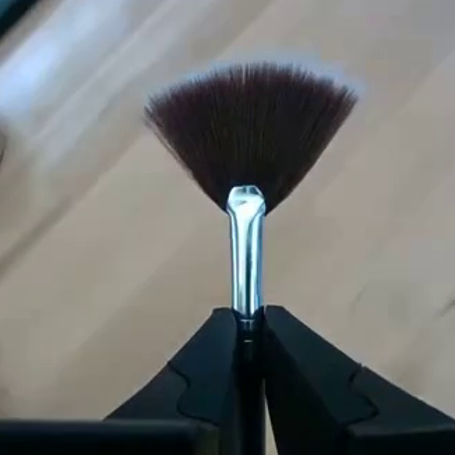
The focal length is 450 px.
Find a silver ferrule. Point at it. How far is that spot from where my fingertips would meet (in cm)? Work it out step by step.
Where the fingertips would meet: pixel (233, 328), depth ~ 11.0 cm
Silver ferrule: pixel (244, 197), depth ~ 10.0 cm
Ahead = object depth - fingertip depth = 10.0 - 11.0 = -1.0 cm
Right of the fingertips ~ 0.2 cm
Down from the fingertips ~ -3.1 cm
Straight-line distance = sqrt(ahead**2 + right**2 + down**2) = sqrt((-1.0)**2 + 0.2**2 + (-3.1)**2) = 3.3 cm
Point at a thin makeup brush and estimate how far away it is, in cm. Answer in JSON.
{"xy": [244, 120], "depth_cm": 10.4}
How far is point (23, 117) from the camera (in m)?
0.405
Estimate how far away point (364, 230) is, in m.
0.259
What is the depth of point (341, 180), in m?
0.275
